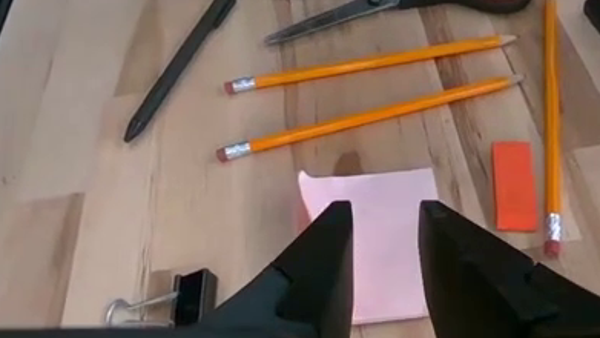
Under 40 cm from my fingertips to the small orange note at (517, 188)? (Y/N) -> Y
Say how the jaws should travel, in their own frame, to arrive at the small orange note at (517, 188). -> 7.9 cm right; 6.3 cm down; 13.7 cm forward
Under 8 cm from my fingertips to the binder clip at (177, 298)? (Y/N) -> N
